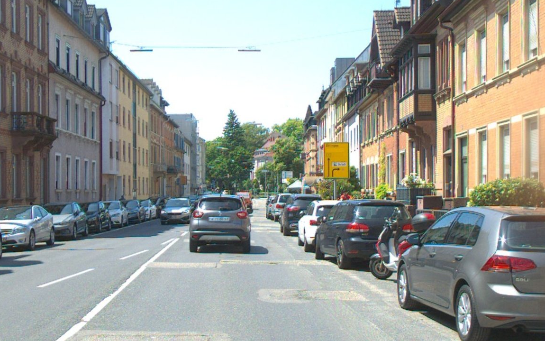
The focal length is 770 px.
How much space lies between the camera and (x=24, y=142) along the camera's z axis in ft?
114

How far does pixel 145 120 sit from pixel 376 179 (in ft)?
116

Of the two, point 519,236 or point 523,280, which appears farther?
point 519,236

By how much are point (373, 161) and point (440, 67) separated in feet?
65.3

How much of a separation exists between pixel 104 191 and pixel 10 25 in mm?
23319

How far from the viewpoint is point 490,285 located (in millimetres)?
8032

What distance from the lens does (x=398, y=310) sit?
11068mm

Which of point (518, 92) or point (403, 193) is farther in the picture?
point (403, 193)

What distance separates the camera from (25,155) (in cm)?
3639

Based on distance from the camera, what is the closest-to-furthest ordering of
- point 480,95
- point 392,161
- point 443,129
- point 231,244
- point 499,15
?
point 231,244
point 499,15
point 480,95
point 443,129
point 392,161

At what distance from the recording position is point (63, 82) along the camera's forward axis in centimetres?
4298

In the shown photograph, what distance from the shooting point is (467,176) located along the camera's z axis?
89.6 ft

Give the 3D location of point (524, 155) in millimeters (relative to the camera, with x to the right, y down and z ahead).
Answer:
(6965, -391, 21623)

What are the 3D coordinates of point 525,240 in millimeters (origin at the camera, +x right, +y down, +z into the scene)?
(2964, 783, 9142)

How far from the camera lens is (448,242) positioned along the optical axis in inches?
374

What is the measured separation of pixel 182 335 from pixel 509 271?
12.1ft

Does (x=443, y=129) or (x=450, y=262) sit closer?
(x=450, y=262)

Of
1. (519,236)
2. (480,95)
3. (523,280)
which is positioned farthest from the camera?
(480,95)

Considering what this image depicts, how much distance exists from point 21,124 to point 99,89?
18578mm

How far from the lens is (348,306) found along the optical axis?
11.6 meters

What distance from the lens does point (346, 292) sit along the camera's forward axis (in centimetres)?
1338

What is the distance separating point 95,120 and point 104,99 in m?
2.55

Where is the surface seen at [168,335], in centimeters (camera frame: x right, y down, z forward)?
(-121, 185, 889)
